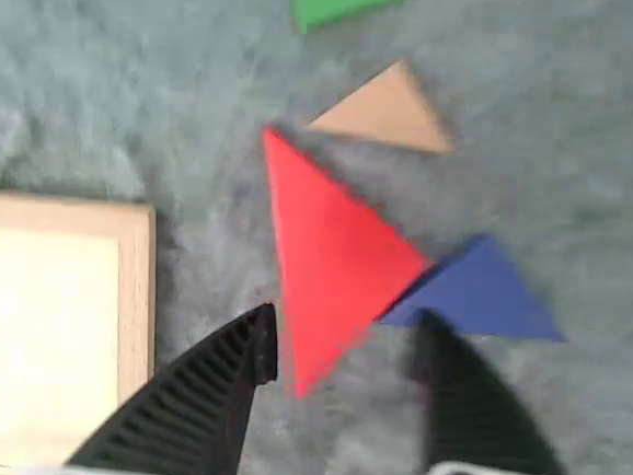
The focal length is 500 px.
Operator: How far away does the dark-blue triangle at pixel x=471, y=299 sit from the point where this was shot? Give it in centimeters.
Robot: I'd estimate 17.7 centimeters.
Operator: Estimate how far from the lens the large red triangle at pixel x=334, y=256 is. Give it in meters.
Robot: It's roughly 0.168 meters from the lens.
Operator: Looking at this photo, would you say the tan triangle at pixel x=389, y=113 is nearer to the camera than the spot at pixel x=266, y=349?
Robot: Nope.
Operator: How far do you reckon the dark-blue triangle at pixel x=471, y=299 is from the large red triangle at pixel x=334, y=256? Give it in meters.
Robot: I'd say 0.051 meters.
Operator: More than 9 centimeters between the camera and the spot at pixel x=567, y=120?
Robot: Yep.
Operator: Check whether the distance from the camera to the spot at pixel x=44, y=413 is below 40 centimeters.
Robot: Yep.
